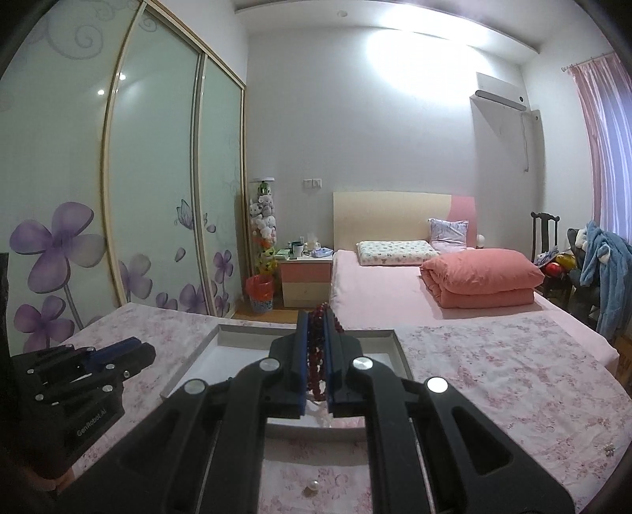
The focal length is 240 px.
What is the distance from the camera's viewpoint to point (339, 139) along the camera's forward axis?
213.6 centimetres

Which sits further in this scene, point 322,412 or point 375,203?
point 375,203

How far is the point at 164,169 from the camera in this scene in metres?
1.16

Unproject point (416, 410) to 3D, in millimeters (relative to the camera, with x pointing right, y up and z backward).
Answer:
(33, -50, -63)

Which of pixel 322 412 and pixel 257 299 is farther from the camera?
pixel 257 299

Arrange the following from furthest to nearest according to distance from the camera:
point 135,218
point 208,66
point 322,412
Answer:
point 208,66, point 135,218, point 322,412

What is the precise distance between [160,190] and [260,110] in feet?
5.02

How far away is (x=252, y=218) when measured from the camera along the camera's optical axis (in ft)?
7.19

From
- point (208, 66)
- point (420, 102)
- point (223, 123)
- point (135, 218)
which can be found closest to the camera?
point (135, 218)

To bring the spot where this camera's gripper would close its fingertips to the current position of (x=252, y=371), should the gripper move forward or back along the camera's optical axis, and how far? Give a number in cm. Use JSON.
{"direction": "back", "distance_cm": 5.6}

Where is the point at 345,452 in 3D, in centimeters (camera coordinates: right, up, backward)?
(3.4, -21.4, -20.2)

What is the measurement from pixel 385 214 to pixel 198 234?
1.61m

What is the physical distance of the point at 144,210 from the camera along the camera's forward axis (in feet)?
3.39

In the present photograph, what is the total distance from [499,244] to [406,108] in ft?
5.84

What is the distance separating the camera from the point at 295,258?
211.7 centimetres

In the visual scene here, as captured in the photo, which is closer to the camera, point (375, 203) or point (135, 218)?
point (135, 218)

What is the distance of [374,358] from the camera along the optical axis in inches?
14.70

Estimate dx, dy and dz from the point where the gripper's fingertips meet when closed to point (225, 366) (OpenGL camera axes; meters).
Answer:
(-0.148, -0.142, -0.223)

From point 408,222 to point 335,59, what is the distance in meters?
1.88

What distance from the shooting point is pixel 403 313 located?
113.5 cm

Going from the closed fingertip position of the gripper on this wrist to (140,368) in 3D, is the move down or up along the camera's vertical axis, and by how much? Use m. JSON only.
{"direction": "down", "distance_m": 0.045}

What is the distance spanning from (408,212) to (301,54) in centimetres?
204.1

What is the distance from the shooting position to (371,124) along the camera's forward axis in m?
2.06

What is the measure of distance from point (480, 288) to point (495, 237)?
165.5 cm

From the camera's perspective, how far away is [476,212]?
2068 millimetres

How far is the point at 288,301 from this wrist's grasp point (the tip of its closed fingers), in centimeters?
210.7

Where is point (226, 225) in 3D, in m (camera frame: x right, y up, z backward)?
(-0.763, 0.280, -1.992)
